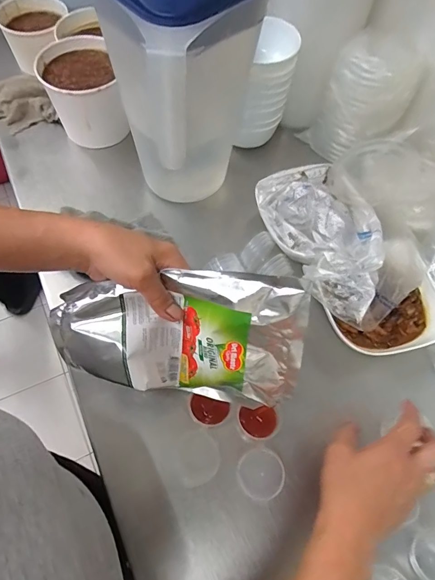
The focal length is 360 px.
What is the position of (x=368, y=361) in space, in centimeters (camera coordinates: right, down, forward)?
(20.5, 9.9, 49.6)

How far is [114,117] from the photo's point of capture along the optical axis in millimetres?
573

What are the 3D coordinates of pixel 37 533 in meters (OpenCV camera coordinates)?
(-0.102, 0.138, 0.194)

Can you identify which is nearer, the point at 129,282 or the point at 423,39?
the point at 129,282

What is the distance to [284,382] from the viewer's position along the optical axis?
0.344 m

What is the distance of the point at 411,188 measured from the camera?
0.500 m

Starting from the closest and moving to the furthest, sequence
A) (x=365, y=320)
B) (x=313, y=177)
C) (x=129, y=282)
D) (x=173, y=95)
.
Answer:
(x=129, y=282)
(x=173, y=95)
(x=365, y=320)
(x=313, y=177)

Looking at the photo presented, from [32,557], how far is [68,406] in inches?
50.71

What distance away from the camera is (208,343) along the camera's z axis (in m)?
0.334

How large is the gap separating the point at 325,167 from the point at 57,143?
44.8cm

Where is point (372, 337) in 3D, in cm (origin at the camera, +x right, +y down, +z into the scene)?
(18.9, 5.9, 44.6)

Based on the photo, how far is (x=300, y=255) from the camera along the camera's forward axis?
19.39 inches

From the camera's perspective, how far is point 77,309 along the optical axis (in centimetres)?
34.9

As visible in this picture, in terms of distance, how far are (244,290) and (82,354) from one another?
17.3 cm

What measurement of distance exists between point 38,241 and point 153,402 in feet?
0.725

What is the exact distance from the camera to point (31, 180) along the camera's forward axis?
0.586 m

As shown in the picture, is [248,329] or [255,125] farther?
[255,125]

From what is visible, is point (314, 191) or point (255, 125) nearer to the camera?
point (314, 191)

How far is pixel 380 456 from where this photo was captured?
301 millimetres

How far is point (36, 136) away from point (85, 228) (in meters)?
0.439

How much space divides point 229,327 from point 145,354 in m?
0.093

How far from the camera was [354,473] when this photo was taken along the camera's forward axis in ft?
0.968

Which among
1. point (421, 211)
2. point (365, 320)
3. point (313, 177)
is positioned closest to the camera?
point (365, 320)
